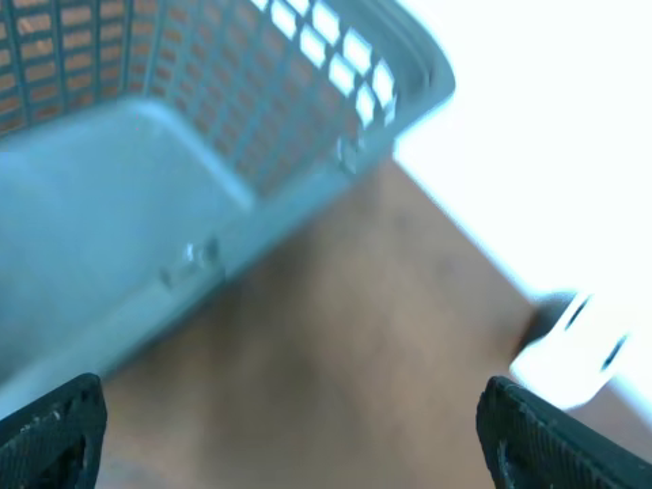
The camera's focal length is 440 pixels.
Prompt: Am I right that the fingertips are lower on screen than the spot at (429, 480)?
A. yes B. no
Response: B

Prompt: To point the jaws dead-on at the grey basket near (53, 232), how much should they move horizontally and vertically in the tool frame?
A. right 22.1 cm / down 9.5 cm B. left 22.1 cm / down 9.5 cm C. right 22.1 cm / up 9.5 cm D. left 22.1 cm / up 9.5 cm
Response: B

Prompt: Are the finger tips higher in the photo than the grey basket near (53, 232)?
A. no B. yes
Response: A

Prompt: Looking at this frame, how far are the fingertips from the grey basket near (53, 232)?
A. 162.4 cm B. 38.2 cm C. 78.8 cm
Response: B

